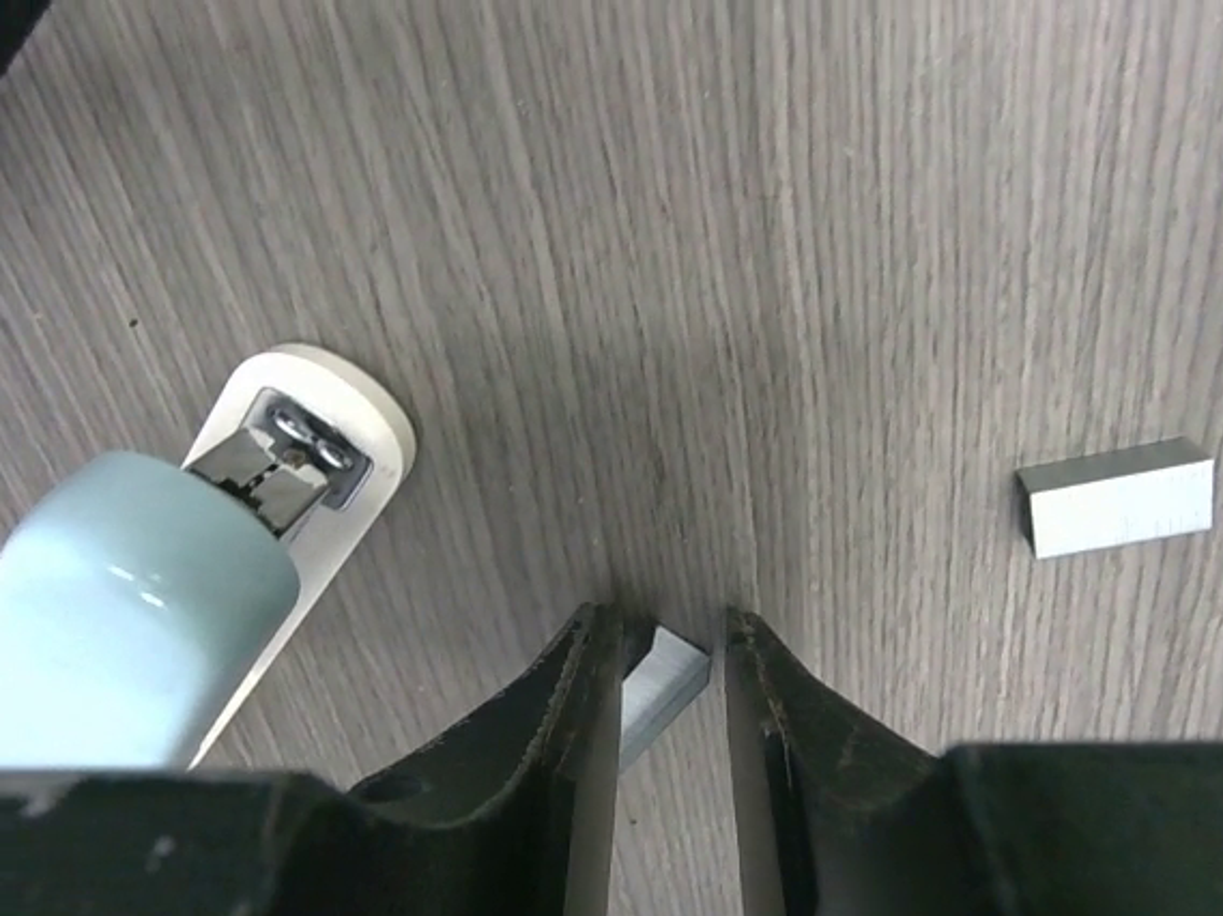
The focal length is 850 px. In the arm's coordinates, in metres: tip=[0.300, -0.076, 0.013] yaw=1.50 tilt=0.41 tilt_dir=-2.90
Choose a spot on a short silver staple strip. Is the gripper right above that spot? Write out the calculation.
Short silver staple strip: pixel (669, 684)
Where the gripper would land: (672, 616)
Gap right in the image ≈ -0.001 m
Gap up in the image ≈ -0.015 m
Image right, in the arm's axes = (cos(yaw), sin(yaw)) = (cos(1.50), sin(1.50)) = (0.071, 0.997)
Image up, in the arm's axes = (-sin(yaw), cos(yaw)) = (-0.997, 0.071)
Move = gap right × image right + gap up × image up = -0.001 × (0.071, 0.997) + (-0.015) × (-0.997, 0.071) = (0.015, -0.002) m
Goal = tip + move = (0.300, -0.076) + (0.015, -0.002) = (0.315, -0.078) m
Length of the move = √(0.015² + (-0.002)²) = 0.015 m
Lined up (within 0.02 m)? 0.015 < 0.02, so yes
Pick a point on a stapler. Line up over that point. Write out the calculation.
Stapler: pixel (136, 585)
Where the gripper would land: (672, 616)
Gap right in the image ≈ -0.051 m
Gap up in the image ≈ 0.038 m
Image right, in the arm's axes = (cos(yaw), sin(yaw)) = (cos(1.50), sin(1.50)) = (0.071, 0.997)
Image up, in the arm's axes = (-sin(yaw), cos(yaw)) = (-0.997, 0.071)
Move = gap right × image right + gap up × image up = -0.051 × (0.071, 0.997) + 0.038 × (-0.997, 0.071) = (-0.042, -0.048) m
Goal = tip + move = (0.300, -0.076) + (-0.042, -0.048) = (0.258, -0.124) m
Length of the move = √((-0.042)² + (-0.048)²) = 0.064 m
Lined up already (within 0.02 m)? 0.064 ≥ 0.02, so no
